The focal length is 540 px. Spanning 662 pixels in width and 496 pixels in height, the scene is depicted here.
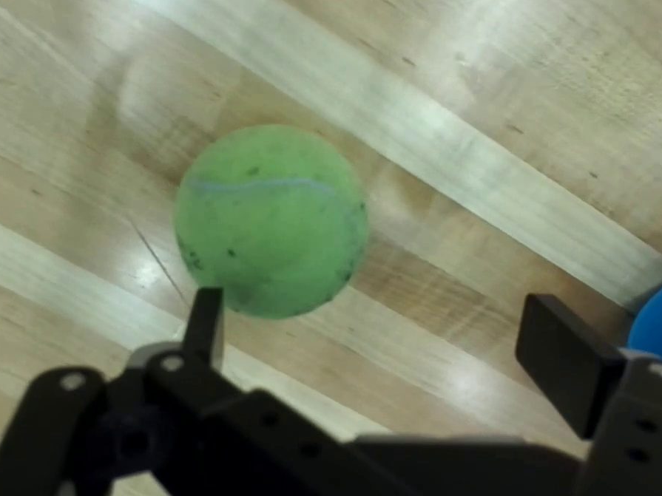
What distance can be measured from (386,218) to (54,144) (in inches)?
5.23

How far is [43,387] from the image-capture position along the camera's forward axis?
0.318 ft

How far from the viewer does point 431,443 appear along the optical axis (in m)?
0.096

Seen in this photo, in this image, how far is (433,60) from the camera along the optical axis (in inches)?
7.98

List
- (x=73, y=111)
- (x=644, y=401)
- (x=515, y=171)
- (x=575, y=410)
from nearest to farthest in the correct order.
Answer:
(x=644, y=401) < (x=575, y=410) < (x=73, y=111) < (x=515, y=171)

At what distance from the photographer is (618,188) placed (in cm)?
22.4

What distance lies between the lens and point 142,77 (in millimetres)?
194

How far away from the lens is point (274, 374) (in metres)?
0.244

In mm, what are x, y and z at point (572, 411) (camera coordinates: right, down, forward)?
(58, 40, 139)

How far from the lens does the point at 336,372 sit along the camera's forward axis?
24.5 cm

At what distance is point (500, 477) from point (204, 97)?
0.530 ft

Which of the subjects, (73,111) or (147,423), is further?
(73,111)

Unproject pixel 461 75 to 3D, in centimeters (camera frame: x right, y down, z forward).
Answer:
(4.7, -6.3, 20.5)

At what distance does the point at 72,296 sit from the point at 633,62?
0.776ft

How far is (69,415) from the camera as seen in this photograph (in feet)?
0.297

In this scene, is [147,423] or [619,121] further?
[619,121]

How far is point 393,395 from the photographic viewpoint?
0.251 m

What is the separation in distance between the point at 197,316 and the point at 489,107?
0.139 m

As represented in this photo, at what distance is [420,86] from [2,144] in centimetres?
16.0

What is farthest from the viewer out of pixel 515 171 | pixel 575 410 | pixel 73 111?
pixel 515 171

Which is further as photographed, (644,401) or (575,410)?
(575,410)

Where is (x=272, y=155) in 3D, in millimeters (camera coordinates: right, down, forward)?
(-18, -28, 164)

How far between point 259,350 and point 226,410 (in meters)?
0.151
